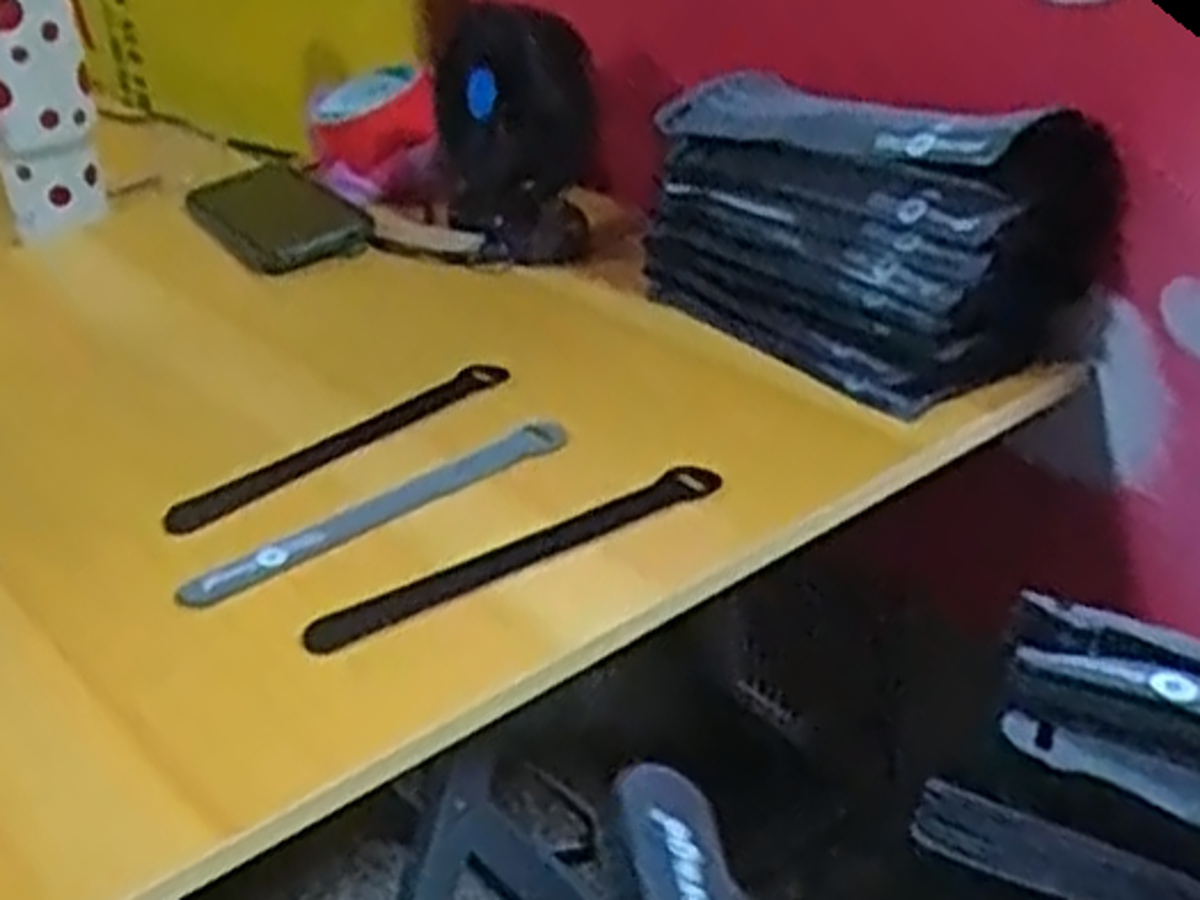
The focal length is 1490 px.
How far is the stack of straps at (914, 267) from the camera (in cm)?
80.6
